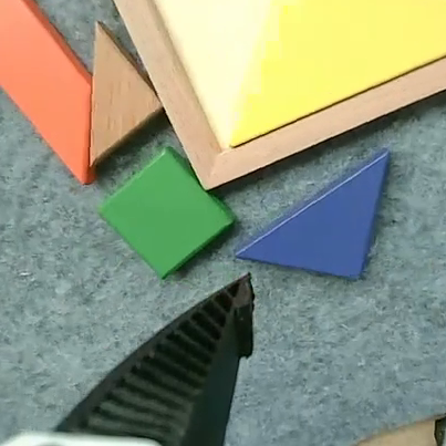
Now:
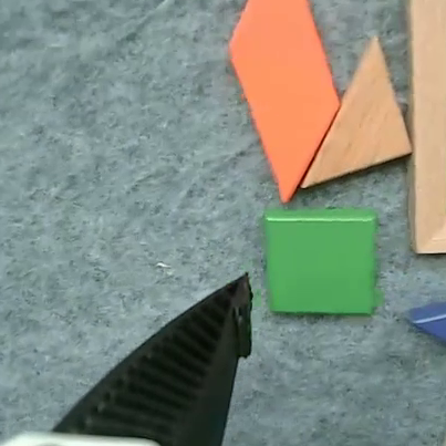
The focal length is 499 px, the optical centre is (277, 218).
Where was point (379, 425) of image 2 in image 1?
[267, 365]
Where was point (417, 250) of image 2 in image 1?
[207, 187]
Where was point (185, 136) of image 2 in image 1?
out of view
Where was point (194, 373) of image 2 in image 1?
on the gripper
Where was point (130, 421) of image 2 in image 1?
on the gripper
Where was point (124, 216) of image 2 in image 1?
out of view
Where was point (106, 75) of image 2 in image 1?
out of view
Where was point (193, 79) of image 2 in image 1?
out of view
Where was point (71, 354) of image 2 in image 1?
out of view
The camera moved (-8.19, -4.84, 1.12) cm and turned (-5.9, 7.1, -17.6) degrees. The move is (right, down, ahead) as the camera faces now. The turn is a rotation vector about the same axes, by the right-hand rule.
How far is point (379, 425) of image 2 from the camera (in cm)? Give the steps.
In image 1: (267, 365)
Lens distortion: small
Corrected for the turn = (267, 365) rotated by (5.9, -7.1, 17.6) degrees = (170, 294)
Shift in x = 170 − 379 = -209 px
Pixels from centre = 170 − 277 = -107 px
Depth = (focal length × move right − pixels from centre × move ahead) / shift = (499 × (-8.19) − (-107) × 1.12) / (-209) = (-4086.81 − (-119.84)) / (-209) = -3966.97 / (-209) = 19.0 cm
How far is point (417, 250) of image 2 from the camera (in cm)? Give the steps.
In image 1: (207, 187)
Lens distortion: small
Corrected for the turn = (207, 187) rotated by (5.9, -7.1, 17.6) degrees = (163, 104)
Shift in x = 163 − 417 = -254 px
Pixels from centre = 163 − 277 = -114 px
Depth = (focal length × move right − pixels from centre × move ahead) / shift = (499 × (-8.19) − (-114) × 1.12) / (-254) = (-4086.81 − (-127.68)) / (-254) = -3959.13 / (-254) = 15.6 cm
